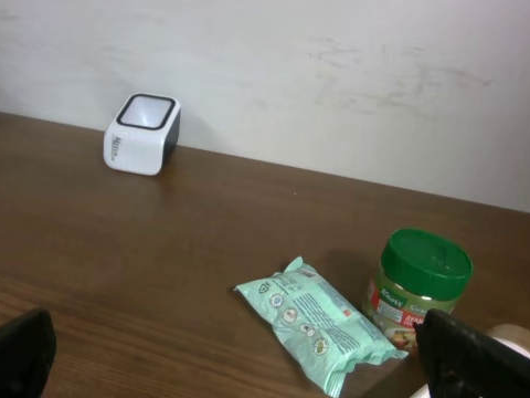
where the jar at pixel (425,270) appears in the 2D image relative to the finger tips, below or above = above
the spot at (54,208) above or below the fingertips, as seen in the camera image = above
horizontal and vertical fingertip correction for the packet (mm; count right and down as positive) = (71, 130)
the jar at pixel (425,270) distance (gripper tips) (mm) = 229
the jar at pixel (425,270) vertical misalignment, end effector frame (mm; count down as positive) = 90
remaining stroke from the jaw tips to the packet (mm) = 125
